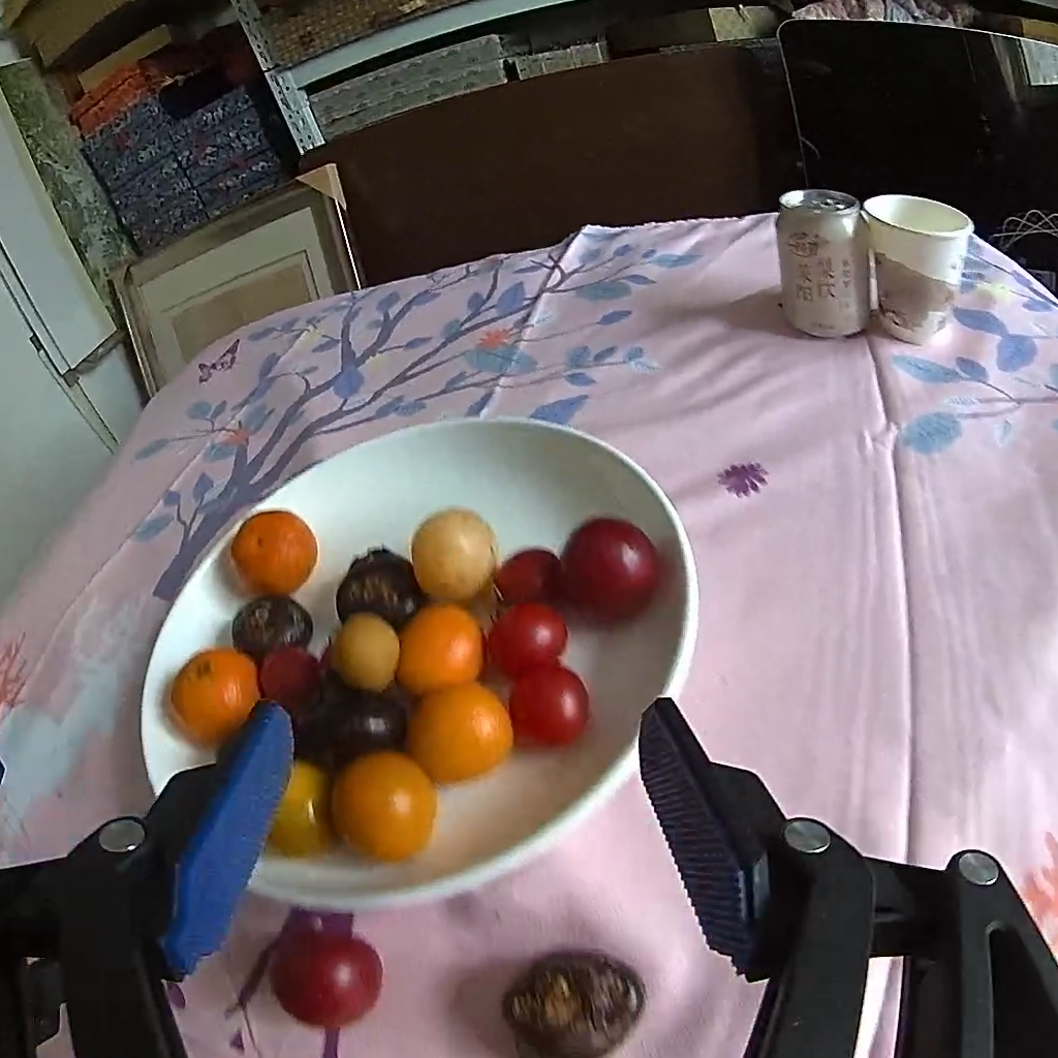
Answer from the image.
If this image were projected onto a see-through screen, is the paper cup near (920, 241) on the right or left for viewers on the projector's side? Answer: right
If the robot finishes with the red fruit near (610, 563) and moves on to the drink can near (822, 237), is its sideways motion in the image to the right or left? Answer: right
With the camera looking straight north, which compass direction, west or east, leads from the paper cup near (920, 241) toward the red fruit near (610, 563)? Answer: west
